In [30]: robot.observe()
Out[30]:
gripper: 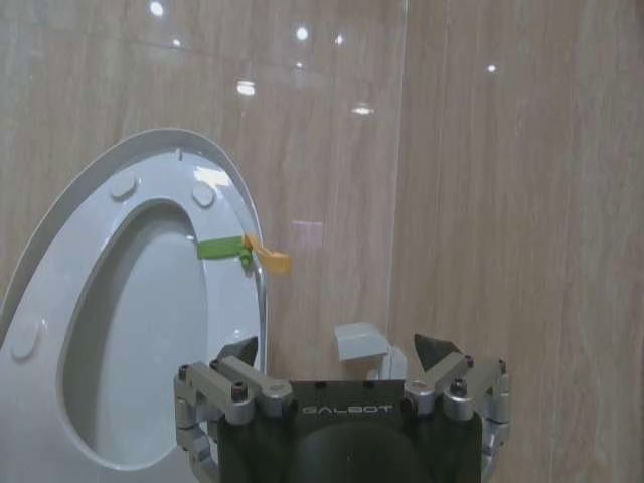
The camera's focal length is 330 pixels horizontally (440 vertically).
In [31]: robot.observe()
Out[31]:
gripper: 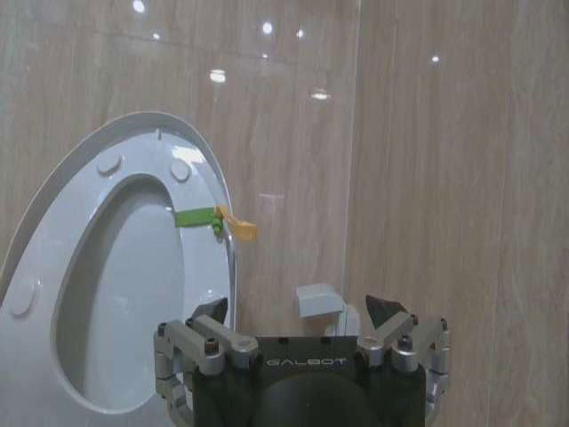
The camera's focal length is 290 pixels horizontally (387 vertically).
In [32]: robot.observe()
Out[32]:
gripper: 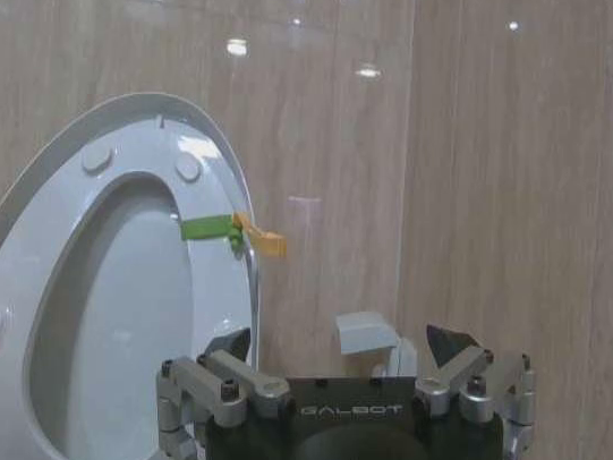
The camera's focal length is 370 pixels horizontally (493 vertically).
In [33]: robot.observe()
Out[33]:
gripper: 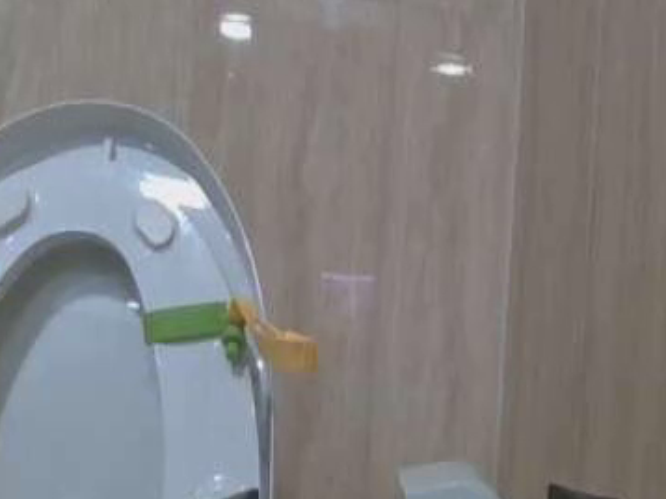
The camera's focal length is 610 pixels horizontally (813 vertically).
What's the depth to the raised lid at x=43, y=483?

~55.0 cm.

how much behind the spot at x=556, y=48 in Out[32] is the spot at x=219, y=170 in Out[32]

~17.3 cm.

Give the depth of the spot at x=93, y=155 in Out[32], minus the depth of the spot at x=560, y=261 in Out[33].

-14.0 cm.

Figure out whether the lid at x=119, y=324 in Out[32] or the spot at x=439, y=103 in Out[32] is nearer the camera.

The lid at x=119, y=324 in Out[32].

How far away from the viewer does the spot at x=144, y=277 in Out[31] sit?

~54.6 cm.

